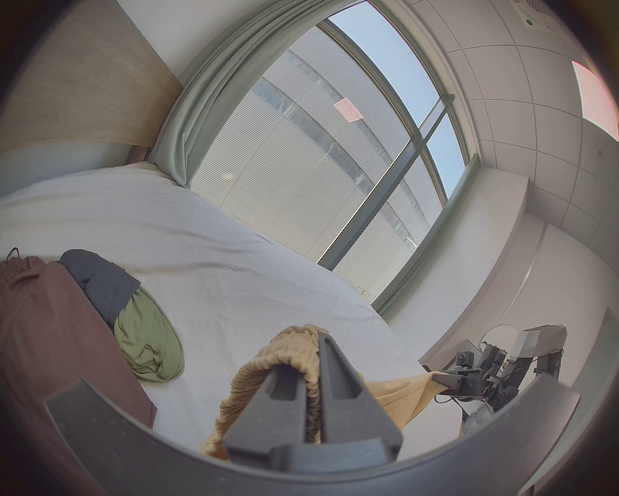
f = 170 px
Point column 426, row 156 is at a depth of 1.50m.
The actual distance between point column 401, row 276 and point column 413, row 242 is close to 0.49m.
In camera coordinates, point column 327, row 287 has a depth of 1.04m.
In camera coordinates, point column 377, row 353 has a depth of 0.65m.
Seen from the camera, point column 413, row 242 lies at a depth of 1.97m.
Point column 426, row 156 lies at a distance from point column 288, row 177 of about 1.59m.
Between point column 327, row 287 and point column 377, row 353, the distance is 0.50m.
